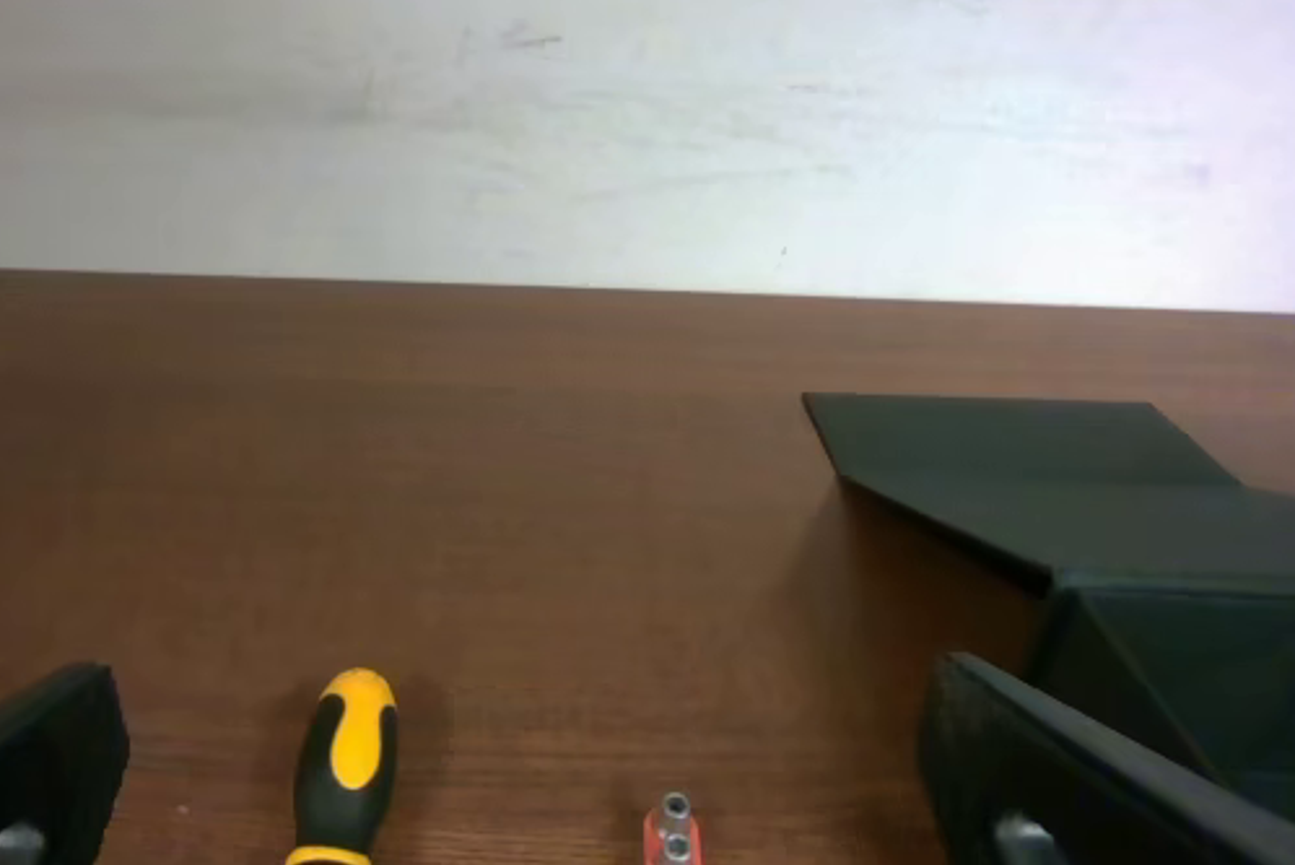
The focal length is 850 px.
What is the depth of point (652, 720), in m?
0.298
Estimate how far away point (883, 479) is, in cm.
42.4
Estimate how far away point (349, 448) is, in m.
0.441
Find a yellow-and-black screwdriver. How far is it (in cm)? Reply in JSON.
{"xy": [349, 754], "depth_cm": 24.8}
